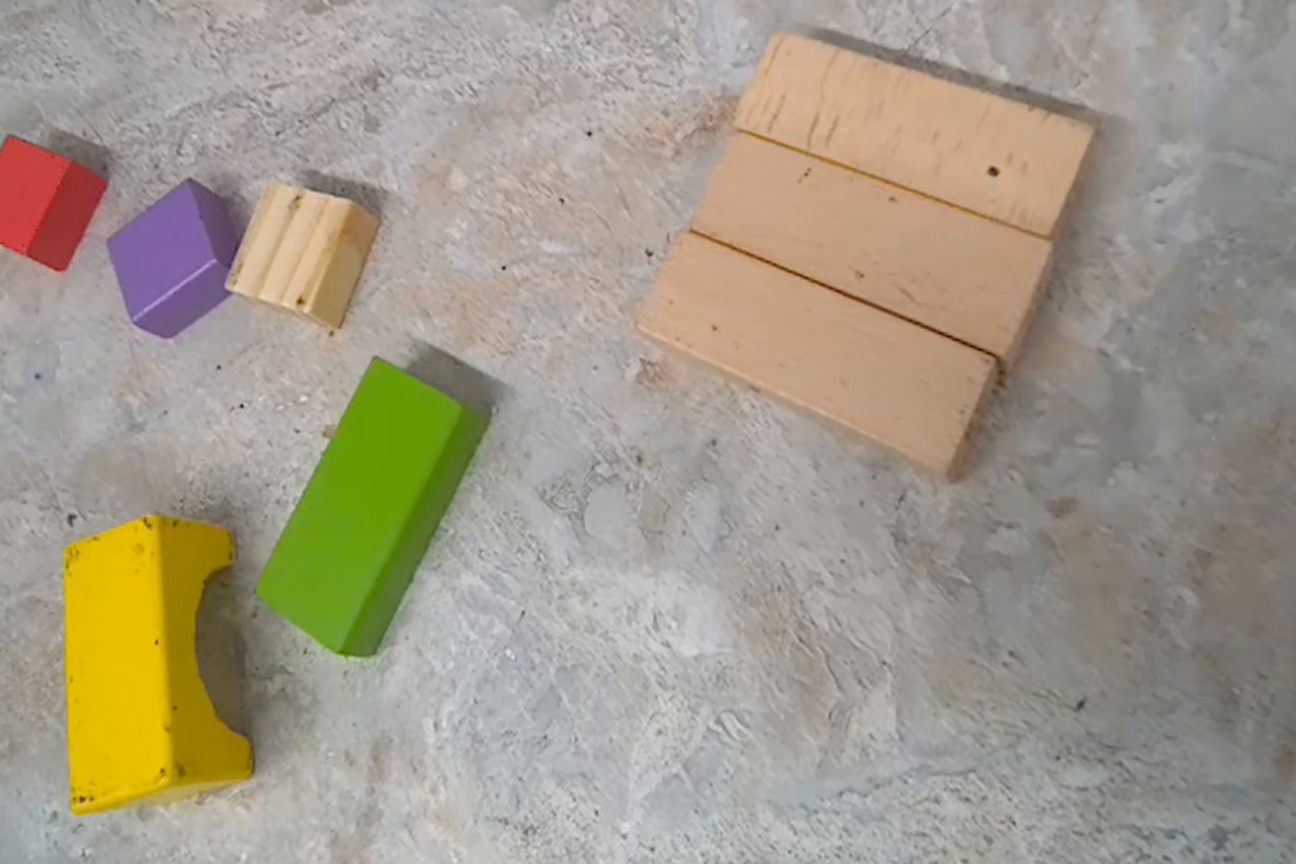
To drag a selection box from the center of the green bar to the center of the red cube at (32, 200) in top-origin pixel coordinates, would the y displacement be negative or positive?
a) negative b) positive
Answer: a)
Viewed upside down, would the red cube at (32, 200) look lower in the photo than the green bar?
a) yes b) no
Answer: a)
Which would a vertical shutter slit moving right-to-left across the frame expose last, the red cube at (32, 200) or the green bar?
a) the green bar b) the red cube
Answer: b)
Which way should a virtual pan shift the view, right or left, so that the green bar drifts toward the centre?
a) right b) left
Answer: b)
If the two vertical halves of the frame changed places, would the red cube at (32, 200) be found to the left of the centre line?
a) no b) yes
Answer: a)
